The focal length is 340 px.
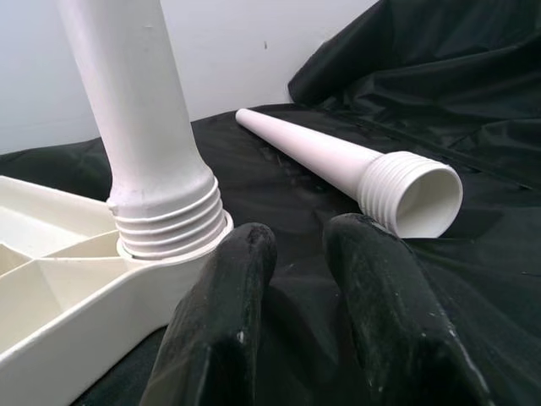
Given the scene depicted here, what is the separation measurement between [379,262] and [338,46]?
56.4 centimetres

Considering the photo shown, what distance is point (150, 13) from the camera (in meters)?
0.119

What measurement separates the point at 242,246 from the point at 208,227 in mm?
68

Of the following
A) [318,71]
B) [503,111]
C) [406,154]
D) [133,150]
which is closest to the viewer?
[133,150]

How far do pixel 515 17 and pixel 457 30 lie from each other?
66 millimetres

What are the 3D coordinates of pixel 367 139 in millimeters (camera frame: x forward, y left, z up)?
(433, -123, 74)

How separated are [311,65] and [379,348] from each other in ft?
2.058

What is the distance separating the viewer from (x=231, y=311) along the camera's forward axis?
0.060 meters

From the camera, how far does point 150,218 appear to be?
0.439ft

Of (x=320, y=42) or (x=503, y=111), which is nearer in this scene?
(x=503, y=111)

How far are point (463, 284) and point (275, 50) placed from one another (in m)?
0.585

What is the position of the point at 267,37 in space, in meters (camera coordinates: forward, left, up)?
(0.617, 0.005, 0.291)

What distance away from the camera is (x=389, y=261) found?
6.8 cm

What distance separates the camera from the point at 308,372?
107 mm

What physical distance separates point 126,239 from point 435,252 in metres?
0.145

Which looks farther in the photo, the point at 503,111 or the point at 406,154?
the point at 503,111

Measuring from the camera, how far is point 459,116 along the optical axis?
429 millimetres

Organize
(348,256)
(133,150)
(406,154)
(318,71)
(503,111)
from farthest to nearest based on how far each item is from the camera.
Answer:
(318,71) > (503,111) > (406,154) > (133,150) > (348,256)

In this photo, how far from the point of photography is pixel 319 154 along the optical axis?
27.7cm

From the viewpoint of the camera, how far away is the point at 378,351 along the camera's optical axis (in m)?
0.064

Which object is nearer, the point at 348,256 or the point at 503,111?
the point at 348,256

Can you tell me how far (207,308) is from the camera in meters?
0.062

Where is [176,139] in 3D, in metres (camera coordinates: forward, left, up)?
(0.134, 0.037, 0.023)
